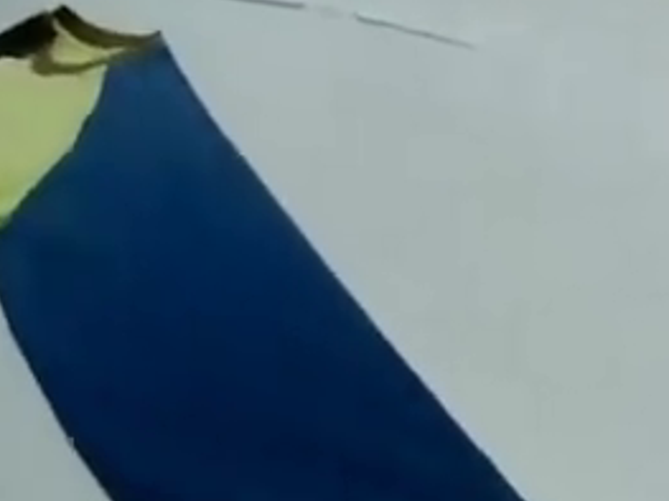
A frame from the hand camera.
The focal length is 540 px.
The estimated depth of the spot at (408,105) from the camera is 318 mm.
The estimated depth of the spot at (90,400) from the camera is 171 mm.
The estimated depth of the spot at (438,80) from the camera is 348 mm.
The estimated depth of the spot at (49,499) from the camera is 144 mm.
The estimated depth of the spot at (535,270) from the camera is 214 mm.
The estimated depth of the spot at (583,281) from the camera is 210 mm.
